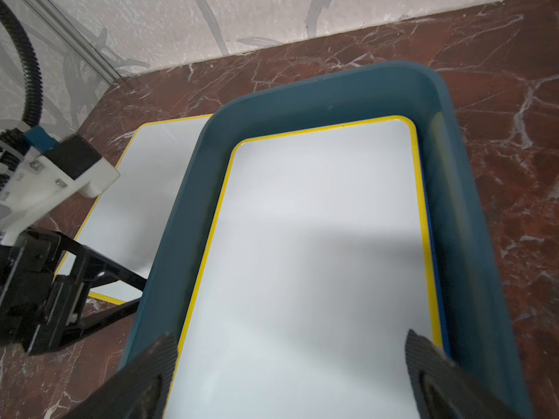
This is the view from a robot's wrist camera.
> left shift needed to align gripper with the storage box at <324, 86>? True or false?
false
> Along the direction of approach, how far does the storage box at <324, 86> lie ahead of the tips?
8.5 in
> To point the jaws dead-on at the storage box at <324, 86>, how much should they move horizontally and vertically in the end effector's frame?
1.4 in right and 3.4 in up
